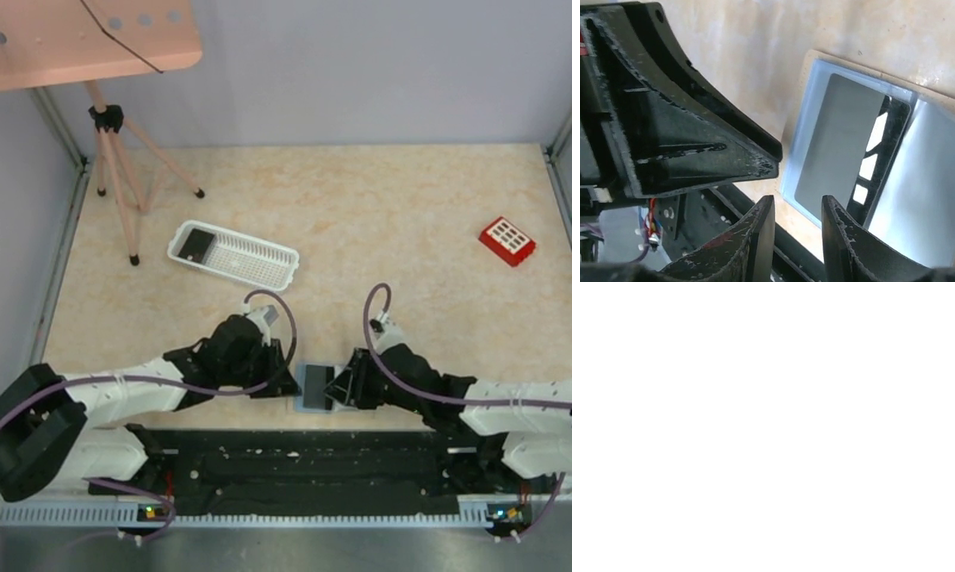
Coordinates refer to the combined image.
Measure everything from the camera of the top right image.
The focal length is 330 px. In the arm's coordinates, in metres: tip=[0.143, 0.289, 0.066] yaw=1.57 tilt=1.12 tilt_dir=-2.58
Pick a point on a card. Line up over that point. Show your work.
Card: pixel (837, 147)
Spot straight below the gripper: (868, 193)
Offset right in the image ≈ -0.023 m
Offset up in the image ≈ 0.026 m
Image right, in the arm's axes = (cos(yaw), sin(yaw)) = (cos(1.57), sin(1.57)) = (0.001, 1.000)
Image up, in the arm's axes = (-sin(yaw), cos(yaw)) = (-1.000, 0.001)
Move = offset right · image right + offset up · image up = -0.023 · (0.001, 1.000) + 0.026 · (-1.000, 0.001) = (-0.026, -0.023) m
New position = tip + move = (0.143, 0.289) + (-0.026, -0.023) = (0.117, 0.266) m
Distance to move = √((-0.026)² + (-0.023)²) = 0.035 m
Lined up before the move (within 0.02 m)? 0.035 ≥ 0.02, so no
